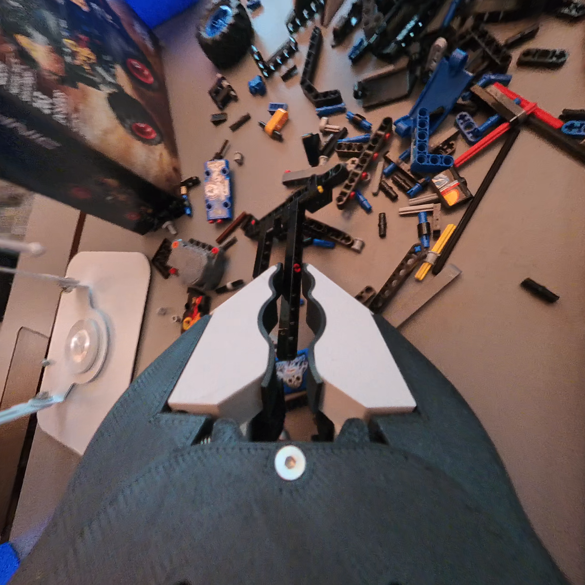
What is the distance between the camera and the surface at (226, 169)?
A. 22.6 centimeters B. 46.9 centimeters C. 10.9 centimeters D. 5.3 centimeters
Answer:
A
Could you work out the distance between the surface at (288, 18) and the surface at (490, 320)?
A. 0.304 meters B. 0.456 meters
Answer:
A
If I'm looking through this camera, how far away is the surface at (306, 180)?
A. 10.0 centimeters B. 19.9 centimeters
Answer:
B
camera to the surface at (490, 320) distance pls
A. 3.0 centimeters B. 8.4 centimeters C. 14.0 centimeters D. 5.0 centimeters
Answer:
C
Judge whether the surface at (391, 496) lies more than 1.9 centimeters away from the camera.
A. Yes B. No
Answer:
A
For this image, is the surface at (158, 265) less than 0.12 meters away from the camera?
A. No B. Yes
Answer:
A
